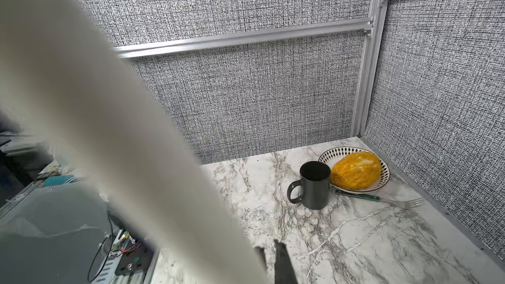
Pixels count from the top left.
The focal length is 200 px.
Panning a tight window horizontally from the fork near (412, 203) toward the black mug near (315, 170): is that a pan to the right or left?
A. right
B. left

B

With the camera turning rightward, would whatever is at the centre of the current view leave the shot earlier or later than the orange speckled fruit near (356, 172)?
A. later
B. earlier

B

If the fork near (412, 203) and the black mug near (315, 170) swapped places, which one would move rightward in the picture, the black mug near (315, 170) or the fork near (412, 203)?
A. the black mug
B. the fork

A

